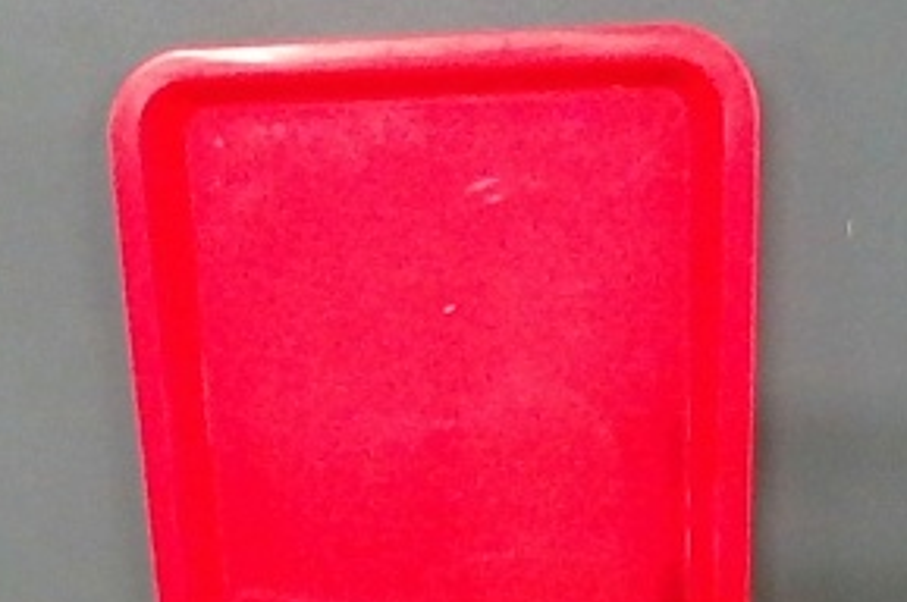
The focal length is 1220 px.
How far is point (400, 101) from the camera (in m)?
0.511
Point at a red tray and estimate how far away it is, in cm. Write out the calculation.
Position in the image: (440, 271)
Endpoints: (139, 406), (751, 406)
Apparent span = 751 - 139 = 612 px
Actual span ≈ 26.7 cm
Distance = focal length * actual span / apparent span = 1220 * 26.7 / 612 = 53.2 cm
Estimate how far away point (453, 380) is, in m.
0.540
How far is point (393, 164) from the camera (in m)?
0.519
